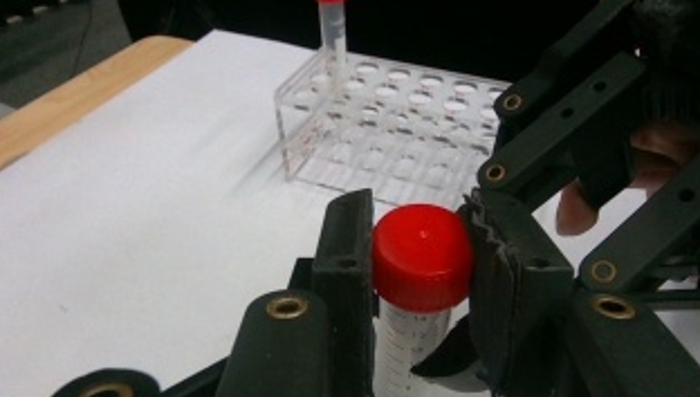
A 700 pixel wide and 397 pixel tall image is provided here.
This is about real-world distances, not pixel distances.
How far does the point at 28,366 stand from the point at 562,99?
0.29 metres

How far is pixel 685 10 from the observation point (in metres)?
0.12

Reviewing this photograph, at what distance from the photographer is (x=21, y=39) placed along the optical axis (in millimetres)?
1993

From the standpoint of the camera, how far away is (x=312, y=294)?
7.3 centimetres

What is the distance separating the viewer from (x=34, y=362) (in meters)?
0.27

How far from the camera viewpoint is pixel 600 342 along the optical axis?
0.06 metres

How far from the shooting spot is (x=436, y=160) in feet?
1.14

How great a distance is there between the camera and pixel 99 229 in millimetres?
338

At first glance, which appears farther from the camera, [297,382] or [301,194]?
[301,194]

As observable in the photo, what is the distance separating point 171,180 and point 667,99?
33.2cm

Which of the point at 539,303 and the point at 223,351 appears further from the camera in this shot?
the point at 223,351

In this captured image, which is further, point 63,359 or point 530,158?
point 63,359

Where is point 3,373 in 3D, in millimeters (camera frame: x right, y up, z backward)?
(-182, -92, -261)

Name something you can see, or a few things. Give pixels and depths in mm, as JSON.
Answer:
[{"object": "red cap", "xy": [422, 256], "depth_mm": 90}]

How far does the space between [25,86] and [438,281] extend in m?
2.01

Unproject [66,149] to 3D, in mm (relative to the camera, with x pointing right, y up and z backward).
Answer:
(-230, 40, -408)

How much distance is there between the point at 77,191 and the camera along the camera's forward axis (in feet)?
1.21

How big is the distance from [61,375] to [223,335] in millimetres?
83
